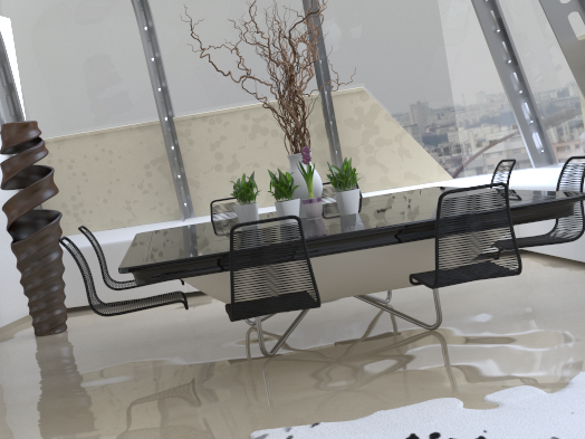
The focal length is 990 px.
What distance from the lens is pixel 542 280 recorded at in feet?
24.4

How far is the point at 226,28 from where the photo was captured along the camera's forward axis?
9204mm

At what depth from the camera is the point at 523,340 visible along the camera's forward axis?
5553 millimetres

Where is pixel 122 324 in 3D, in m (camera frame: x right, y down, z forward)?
(-1.43, 0.88, 8.31)

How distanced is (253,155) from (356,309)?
2697 mm

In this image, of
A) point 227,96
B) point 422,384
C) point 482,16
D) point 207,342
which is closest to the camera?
point 422,384

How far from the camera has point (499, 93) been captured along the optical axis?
30.4 feet

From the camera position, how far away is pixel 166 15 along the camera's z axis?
9.20 m

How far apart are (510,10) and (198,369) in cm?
455

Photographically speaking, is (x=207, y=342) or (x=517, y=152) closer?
(x=207, y=342)

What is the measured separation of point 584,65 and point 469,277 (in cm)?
312

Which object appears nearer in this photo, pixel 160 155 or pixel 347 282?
pixel 347 282

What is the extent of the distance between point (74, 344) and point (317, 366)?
2.72m

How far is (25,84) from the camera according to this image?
953 centimetres

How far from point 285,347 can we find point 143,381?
0.94 m

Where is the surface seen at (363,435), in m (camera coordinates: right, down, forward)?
(0.29, 0.88, 4.14)

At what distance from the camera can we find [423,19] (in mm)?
9061

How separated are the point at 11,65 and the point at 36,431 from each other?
5.35m

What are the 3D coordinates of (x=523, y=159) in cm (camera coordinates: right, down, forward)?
(216, -57, 947)

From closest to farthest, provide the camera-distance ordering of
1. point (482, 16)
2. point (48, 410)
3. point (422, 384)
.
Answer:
point (422, 384)
point (48, 410)
point (482, 16)

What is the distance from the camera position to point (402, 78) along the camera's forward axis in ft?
30.4

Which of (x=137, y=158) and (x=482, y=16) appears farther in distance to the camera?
(x=137, y=158)

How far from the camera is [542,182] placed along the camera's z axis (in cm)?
838
